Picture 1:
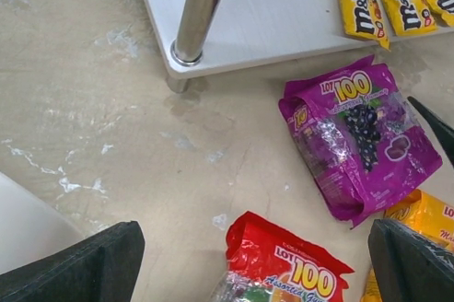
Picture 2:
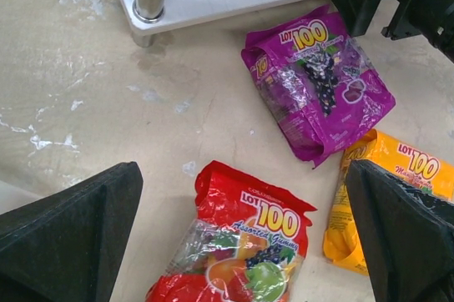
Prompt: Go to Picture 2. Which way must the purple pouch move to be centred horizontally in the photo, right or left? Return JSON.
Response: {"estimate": "left"}

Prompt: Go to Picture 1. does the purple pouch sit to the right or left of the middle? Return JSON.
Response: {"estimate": "right"}

